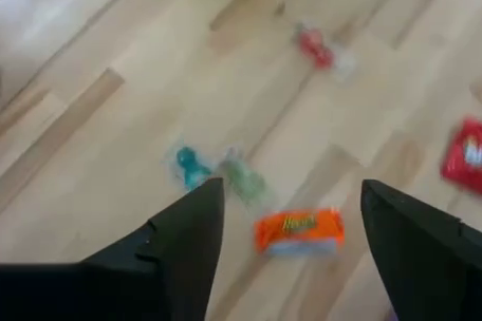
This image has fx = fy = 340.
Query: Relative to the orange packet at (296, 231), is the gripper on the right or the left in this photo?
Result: left
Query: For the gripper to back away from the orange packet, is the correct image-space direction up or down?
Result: up
